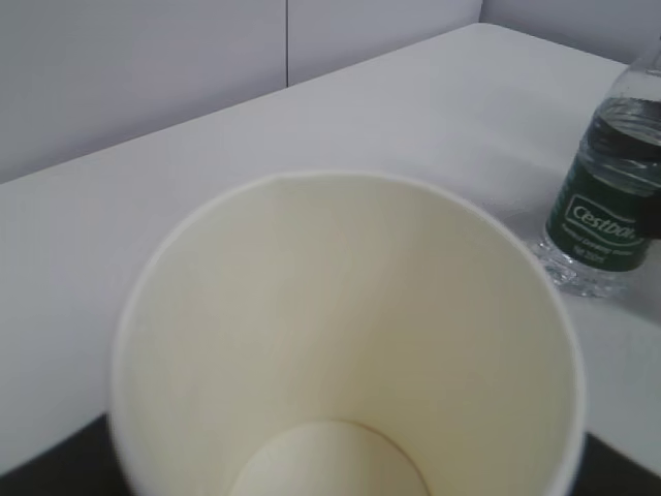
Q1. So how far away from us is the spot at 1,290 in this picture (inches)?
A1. Maybe 11.1 inches.

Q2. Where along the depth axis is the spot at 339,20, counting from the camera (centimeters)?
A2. 55.0 centimeters.

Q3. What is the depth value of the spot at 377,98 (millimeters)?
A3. Around 522 millimeters.

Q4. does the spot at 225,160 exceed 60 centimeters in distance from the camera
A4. No

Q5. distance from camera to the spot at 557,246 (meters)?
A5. Roughly 0.296 meters.

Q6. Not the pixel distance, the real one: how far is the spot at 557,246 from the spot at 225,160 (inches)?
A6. About 9.9 inches.

